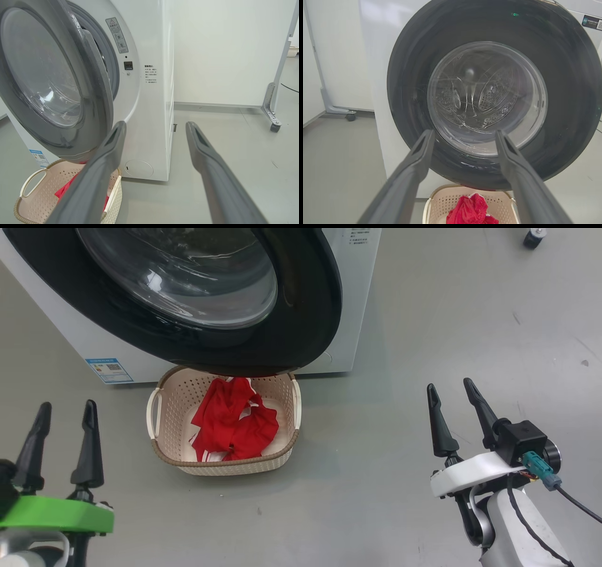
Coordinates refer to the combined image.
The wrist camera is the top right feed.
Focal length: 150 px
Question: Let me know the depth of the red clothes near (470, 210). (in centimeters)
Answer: Looks like 43.2 centimeters.

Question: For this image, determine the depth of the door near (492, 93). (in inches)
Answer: I'd say 17.1 inches.

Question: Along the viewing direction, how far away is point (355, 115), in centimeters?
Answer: Approximately 111.4 centimeters.

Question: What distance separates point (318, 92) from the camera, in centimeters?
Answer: 94.5 centimeters.

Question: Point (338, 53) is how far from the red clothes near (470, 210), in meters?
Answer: Around 1.022 meters, point to point.

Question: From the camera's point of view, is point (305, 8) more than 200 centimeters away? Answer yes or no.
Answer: No.

